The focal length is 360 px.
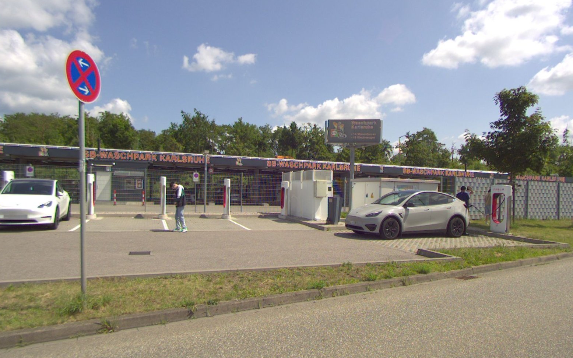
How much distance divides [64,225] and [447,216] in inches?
524

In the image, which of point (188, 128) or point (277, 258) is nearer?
point (277, 258)

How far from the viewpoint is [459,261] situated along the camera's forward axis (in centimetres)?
777

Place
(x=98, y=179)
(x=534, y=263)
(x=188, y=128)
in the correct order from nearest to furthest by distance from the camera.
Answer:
1. (x=534, y=263)
2. (x=98, y=179)
3. (x=188, y=128)

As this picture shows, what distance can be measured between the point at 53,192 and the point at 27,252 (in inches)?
209

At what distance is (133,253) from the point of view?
8398 mm

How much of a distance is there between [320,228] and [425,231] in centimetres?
388

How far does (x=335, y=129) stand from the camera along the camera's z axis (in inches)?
784

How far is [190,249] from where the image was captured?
895cm

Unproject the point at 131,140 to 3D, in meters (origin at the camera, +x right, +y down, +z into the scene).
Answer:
(-29.49, -7.04, 68.43)

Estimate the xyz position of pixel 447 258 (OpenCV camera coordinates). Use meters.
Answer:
(3.52, 1.66, 7.95)

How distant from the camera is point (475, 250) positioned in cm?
869

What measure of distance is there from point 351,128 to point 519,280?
543 inches

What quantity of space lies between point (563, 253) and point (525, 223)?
713 cm

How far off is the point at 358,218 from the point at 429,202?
2727mm

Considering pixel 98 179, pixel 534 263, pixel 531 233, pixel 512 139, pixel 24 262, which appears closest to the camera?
pixel 24 262

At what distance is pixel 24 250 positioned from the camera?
8024 millimetres

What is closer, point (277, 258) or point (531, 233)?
point (277, 258)

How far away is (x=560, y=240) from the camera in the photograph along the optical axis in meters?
11.2

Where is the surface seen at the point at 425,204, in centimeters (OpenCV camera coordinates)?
(483, 85, 1270)

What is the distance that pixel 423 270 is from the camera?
697 centimetres

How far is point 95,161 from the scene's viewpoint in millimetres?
27088

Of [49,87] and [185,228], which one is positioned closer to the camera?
[49,87]
